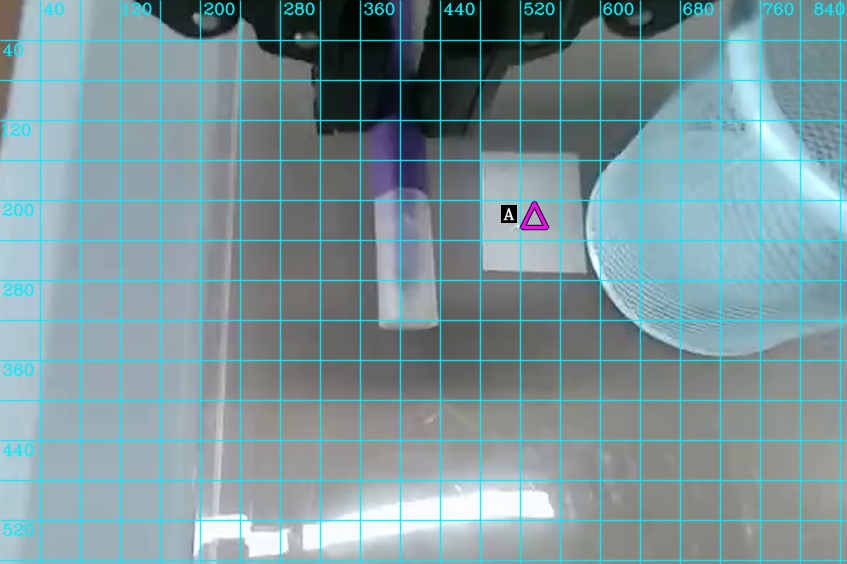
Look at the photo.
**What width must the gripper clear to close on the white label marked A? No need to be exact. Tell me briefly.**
I'd estimate 4 centimetres.

